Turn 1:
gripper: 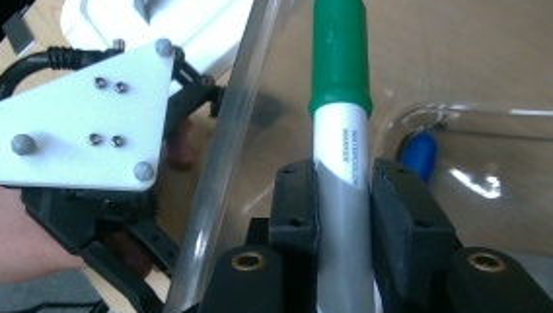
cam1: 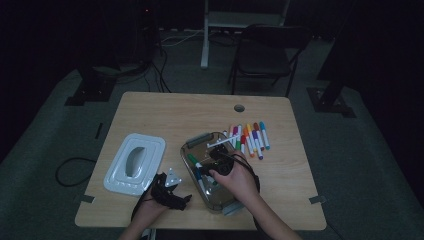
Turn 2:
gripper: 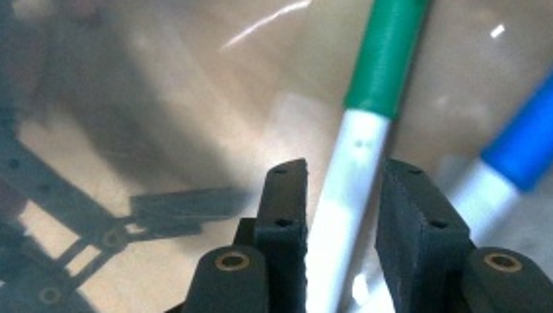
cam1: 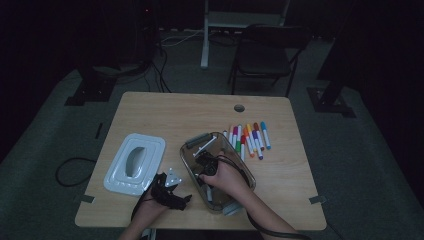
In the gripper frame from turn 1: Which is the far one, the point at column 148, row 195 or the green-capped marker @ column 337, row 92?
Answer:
the point at column 148, row 195
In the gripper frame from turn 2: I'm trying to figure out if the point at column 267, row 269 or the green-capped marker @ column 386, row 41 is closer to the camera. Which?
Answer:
the point at column 267, row 269
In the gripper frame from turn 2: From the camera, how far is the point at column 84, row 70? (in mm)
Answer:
around 195 mm
